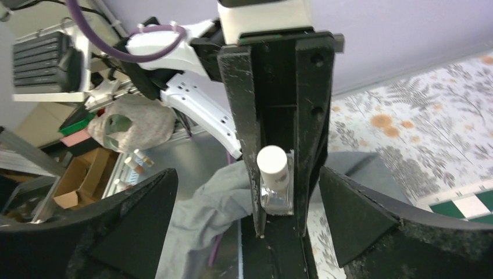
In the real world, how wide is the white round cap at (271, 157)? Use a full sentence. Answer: Width-wise, the white round cap at (271, 157) comes in at 0.015 m.
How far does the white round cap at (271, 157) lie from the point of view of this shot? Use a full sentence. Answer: The white round cap at (271, 157) is at a depth of 0.131 m.
